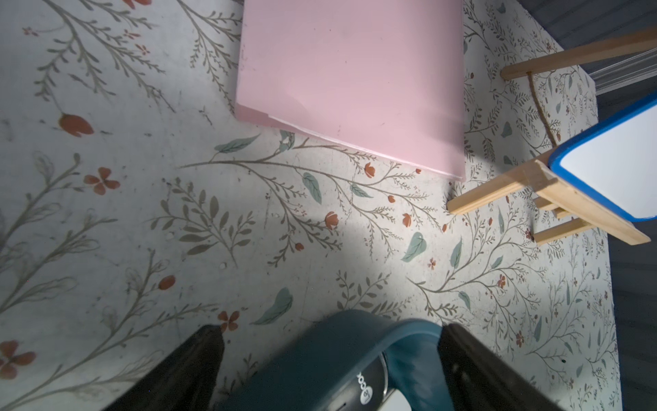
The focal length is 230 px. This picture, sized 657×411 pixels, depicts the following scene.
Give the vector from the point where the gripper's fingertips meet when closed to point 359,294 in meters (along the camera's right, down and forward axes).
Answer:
(0.024, 0.014, 0.081)

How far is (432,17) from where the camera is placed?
0.761ft

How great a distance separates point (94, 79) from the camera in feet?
0.37

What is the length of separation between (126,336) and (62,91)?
11.3 cm

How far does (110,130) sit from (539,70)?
41.2 centimetres

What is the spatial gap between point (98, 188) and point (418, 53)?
0.26m

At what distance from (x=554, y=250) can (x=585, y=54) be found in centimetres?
24.7

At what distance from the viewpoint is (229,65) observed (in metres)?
0.14

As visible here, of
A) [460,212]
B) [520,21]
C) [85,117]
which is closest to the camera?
[85,117]

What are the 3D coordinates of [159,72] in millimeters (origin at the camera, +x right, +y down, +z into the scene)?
(-92, -68, 126)

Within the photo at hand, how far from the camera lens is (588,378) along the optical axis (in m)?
0.37

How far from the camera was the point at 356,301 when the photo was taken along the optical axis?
0.17 m

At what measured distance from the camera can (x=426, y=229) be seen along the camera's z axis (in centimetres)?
21.7

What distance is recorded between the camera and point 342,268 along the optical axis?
6.74 inches

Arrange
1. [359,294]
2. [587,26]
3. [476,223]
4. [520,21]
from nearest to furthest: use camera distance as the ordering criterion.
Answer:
[359,294] < [476,223] < [520,21] < [587,26]

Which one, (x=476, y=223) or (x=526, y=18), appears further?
(x=526, y=18)

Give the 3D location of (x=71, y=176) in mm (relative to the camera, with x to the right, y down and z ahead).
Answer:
(-119, -13, 107)

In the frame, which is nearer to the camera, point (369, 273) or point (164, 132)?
point (164, 132)

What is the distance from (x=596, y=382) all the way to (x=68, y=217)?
68.8 cm

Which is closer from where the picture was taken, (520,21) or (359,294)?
(359,294)

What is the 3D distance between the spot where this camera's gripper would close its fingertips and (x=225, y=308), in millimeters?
70

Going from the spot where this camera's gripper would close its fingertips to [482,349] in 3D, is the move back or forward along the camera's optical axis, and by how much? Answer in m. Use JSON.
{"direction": "back", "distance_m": 0.021}

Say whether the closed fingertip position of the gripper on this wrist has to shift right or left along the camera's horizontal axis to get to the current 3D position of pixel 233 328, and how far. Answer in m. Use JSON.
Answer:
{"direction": "left", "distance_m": 0.055}

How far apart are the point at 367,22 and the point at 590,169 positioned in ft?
0.64

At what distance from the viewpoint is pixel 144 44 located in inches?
4.87

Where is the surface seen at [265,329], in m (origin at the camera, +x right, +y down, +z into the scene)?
(-0.039, 0.072, 0.142)

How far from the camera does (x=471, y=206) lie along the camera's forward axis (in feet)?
0.72
